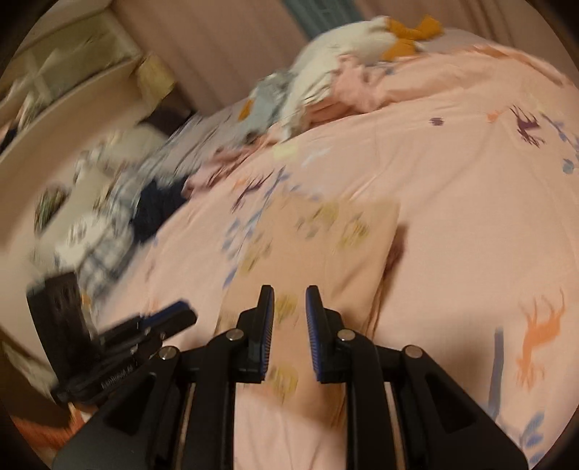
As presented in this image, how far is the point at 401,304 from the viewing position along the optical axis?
165 mm

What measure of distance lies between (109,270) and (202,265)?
1.934 ft

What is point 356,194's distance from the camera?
0.950 feet

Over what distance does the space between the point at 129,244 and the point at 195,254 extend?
0.514m

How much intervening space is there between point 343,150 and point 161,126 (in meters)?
1.371

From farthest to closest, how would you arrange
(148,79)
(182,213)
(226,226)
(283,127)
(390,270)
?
(148,79)
(182,213)
(283,127)
(226,226)
(390,270)

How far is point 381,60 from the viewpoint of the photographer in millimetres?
488

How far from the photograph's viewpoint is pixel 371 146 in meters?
0.347

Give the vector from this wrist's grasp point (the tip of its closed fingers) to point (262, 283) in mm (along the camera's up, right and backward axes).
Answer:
(-13, -29, -93)

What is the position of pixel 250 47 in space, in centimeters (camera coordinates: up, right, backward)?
(119.2, -24.9, -101.4)

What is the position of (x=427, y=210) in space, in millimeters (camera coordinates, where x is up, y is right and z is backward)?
(26, 152, -208)

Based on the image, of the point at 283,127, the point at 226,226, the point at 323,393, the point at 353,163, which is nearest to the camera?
the point at 323,393

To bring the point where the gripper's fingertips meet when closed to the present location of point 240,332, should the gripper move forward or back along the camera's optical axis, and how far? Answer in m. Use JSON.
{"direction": "back", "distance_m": 0.051}

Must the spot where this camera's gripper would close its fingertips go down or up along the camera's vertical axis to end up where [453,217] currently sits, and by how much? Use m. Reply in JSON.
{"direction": "up", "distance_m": 0.054}

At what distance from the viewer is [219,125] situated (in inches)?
41.71

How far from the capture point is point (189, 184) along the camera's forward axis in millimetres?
688

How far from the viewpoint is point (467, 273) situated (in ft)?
0.469

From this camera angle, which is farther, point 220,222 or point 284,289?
point 220,222

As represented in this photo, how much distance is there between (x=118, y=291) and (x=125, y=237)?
0.732 ft

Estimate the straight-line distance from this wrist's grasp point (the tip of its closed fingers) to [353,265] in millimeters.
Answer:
68

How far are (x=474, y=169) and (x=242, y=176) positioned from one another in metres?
0.520

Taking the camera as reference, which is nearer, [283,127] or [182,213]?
[283,127]

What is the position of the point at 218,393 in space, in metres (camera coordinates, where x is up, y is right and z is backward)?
(-0.045, -0.020, -0.048)

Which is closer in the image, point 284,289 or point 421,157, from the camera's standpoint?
point 284,289

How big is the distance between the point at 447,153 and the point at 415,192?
9.6 centimetres

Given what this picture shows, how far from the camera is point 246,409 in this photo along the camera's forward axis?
6.34 inches

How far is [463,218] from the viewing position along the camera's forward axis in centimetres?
17.4
